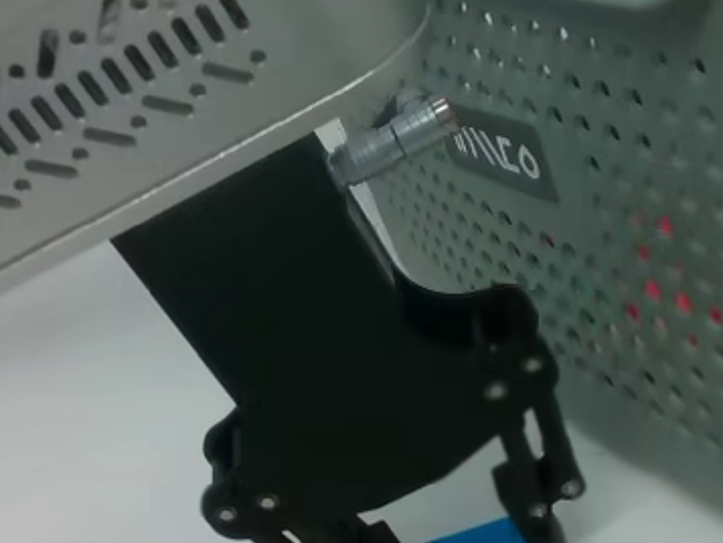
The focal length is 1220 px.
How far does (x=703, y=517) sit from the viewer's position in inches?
12.65

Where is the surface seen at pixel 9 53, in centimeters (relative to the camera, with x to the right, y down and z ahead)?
(-4.6, -2.9, 16.7)

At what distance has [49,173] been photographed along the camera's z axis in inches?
6.98

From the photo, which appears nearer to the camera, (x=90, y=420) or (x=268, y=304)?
(x=268, y=304)

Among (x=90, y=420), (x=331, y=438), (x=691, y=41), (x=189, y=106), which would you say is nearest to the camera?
(x=189, y=106)

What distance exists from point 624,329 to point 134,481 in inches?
8.00

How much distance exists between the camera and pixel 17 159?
17.5 centimetres

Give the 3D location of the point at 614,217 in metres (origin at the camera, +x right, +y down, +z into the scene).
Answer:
(0.057, -0.012, 0.274)

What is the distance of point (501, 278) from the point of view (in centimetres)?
35.3

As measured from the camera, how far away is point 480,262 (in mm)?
361

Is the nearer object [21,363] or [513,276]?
[513,276]

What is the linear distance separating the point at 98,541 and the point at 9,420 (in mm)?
106

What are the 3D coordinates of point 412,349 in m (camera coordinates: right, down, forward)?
(0.010, 0.016, 0.244)

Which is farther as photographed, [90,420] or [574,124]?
[90,420]

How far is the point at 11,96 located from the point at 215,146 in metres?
0.028

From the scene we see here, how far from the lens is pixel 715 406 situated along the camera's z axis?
0.924ft

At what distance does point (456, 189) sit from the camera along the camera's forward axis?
13.70 inches

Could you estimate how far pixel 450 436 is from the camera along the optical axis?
10.23 inches

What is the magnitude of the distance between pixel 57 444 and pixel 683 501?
246mm

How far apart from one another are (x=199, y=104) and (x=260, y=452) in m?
0.101

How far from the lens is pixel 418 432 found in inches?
10.13

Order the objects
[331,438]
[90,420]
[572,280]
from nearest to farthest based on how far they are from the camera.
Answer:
[331,438], [572,280], [90,420]

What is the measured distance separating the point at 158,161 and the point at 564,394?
210 mm
